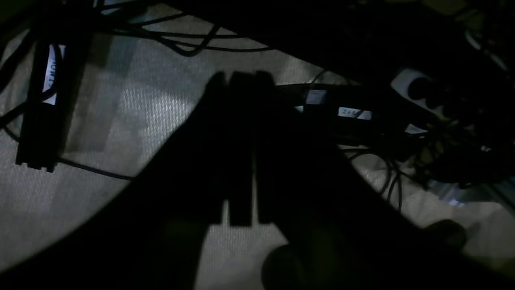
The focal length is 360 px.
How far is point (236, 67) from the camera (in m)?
0.589
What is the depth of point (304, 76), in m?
0.619
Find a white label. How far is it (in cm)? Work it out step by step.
Location: (349, 113)
Edge pixels: (337, 111), (371, 115)
Size in pixels = √((371 - 337)² + (115 - 111)²) = 34 px
Real size ≈ 6.7 cm
Depth = focal length · real size / size in pixels = 360 · 6.7 / 34 = 70.9 cm
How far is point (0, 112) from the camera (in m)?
0.499
